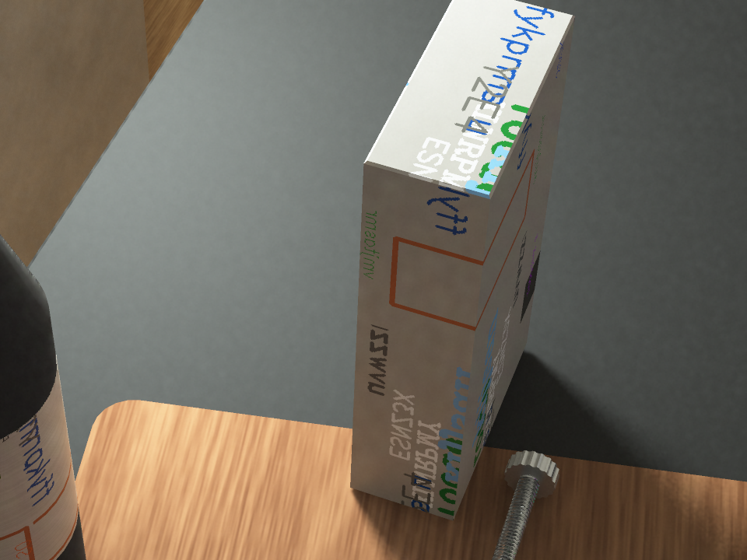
Estimate, in the real 3D scene, the distance from the box at x=454, y=247 to the bolt at x=527, y=486. Roughly is fine. Tell me briefly.
=> About 0.13 m apart.
Compute the depth of the bolt at x=527, y=486 in camera coordinates. Roughly is fine. Tell me briefly.
=> 0.65 m.
what depth is the box at x=454, y=247 at
Roughly is fine. Tell me briefly.
=> It's 0.56 m away.
Camera distance of point x=36, y=274? Roughly is fine. Tell me briefly.
=> It's roughly 0.74 m from the lens.
Estimate, in the real 3D scene, the distance from point x=15, y=348 to point x=425, y=454. Roughly is fine. Tell me briefly.
=> I'd say 0.17 m.
am i right that point x=425, y=454 is further from camera than point x=1, y=460
(Y/N)
=> Y.
Camera distance of point x=354, y=417? Roughly is fine. Tell me briefly.
=> Maybe 0.64 m.
What depth does the camera see point x=15, y=348 at? Roughly is fine. Tell me briefly.
=> The camera is 0.52 m from point x=15, y=348.
